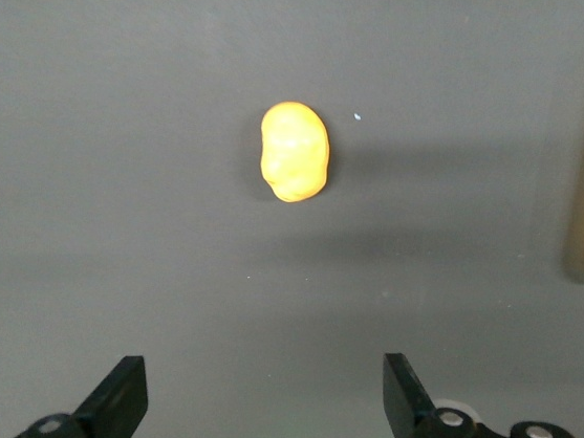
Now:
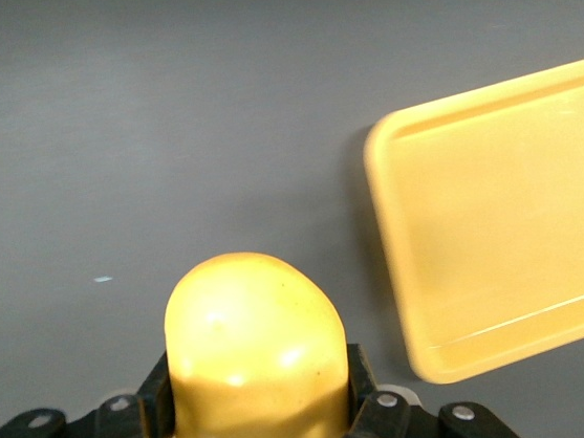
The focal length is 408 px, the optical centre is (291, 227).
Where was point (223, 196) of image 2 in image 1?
[495, 72]
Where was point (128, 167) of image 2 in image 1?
[423, 23]
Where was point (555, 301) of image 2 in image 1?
out of view
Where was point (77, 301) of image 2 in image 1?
[338, 135]
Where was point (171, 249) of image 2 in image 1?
[431, 110]
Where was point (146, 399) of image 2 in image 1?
on the gripper
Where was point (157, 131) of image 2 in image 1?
out of view
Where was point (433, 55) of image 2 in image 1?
out of view
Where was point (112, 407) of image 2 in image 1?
on the gripper
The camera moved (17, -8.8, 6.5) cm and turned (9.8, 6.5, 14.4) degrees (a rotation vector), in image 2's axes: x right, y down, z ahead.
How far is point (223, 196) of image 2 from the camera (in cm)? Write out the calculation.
Match in image 1: (495, 72)
Lens distortion: small
Corrected for the turn = (495, 72) rotated by (-9.8, -6.5, -14.4) degrees = (399, 117)
Disparity in x = 399 − 223 = 176 px
Pixels from centre = 399 − 291 = 108 px
Depth = (focal length × move right − pixels from centre × move ahead) ÷ disparity = (408 × 17 − 108 × 6.5) ÷ 176 = (6936 − 702) ÷ 176 = 6234 ÷ 176 = 35.4 cm
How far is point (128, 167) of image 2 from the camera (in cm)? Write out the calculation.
Match in image 1: (423, 23)
Lens distortion: small
Corrected for the turn = (423, 23) rotated by (-9.8, -6.5, -14.4) degrees = (325, 89)
Disparity in x = 325 − 128 = 197 px
Pixels from centre = 325 − 291 = 34 px
Depth = (focal length × move right − pixels from centre × move ahead) ÷ disparity = (408 × 17 − 34 × 6.5) ÷ 197 = (6936 − 221) ÷ 197 = 6715 ÷ 197 = 34.1 cm
